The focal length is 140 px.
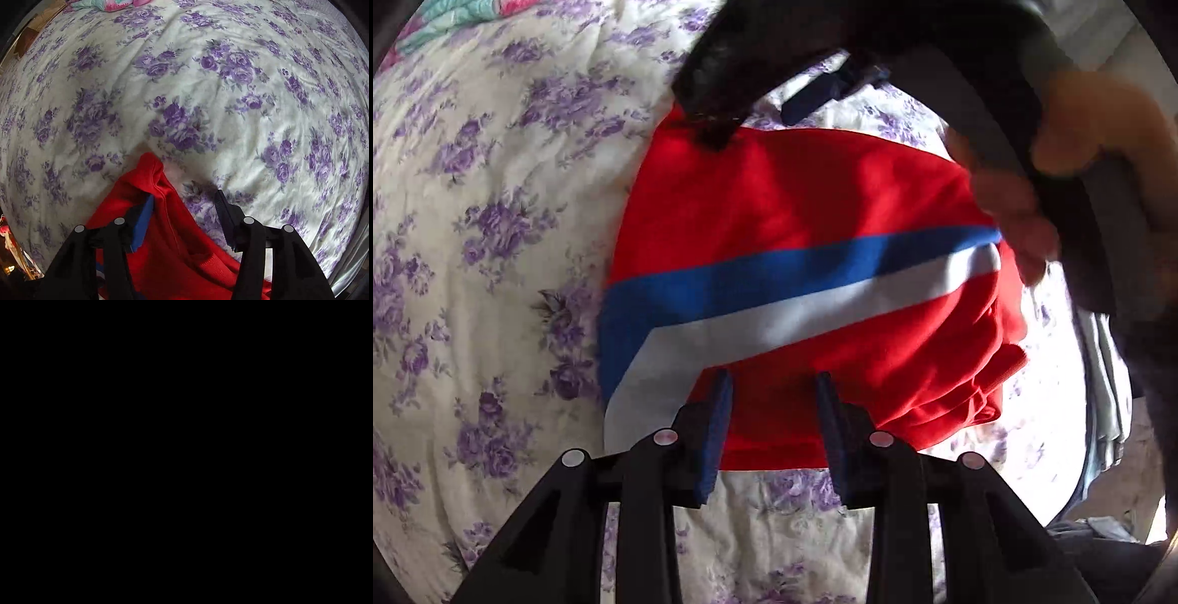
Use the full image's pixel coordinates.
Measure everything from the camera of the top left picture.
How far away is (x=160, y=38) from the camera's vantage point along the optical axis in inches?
4.76

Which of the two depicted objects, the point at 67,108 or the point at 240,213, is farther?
the point at 67,108

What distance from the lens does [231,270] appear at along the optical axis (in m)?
0.097

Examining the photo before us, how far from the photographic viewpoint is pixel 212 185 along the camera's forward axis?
0.112 m

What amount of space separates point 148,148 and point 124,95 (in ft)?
0.188

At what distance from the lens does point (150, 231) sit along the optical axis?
0.106m

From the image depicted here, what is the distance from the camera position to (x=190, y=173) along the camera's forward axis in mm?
113

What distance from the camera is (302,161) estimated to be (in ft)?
0.374

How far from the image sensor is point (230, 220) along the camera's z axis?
0.079 m

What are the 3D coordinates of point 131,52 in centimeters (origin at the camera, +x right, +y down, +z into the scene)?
(-6.0, -11.7, 11.8)

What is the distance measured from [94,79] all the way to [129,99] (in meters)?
0.057

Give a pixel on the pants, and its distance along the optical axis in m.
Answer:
(159, 184), 0.110 m

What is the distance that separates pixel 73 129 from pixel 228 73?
170 mm

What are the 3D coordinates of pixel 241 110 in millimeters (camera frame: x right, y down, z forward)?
(52, -43, 117)

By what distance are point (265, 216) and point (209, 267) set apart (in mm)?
68

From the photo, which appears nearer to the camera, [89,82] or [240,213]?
[240,213]

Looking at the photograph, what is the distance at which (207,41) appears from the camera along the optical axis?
0.122 metres

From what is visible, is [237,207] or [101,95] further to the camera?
[101,95]
